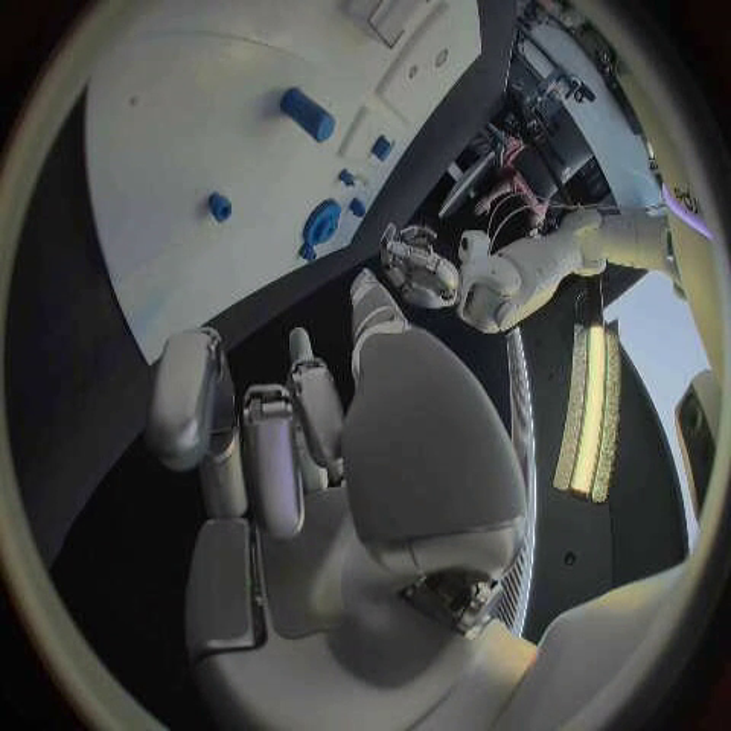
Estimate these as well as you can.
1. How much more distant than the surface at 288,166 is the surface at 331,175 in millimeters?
58
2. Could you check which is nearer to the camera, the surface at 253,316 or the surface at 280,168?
surface at 280,168
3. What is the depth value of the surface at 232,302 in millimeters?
217
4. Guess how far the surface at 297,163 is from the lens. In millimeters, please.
143
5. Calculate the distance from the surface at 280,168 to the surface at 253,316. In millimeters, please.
212
